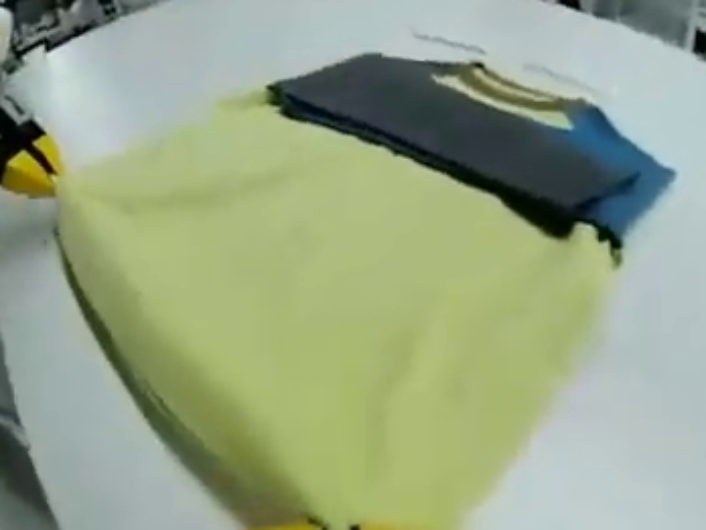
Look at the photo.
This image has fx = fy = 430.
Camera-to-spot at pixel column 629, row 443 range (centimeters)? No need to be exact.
14 cm.
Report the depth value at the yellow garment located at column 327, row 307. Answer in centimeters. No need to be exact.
19 cm.
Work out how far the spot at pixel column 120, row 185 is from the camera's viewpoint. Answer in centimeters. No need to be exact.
29 cm.
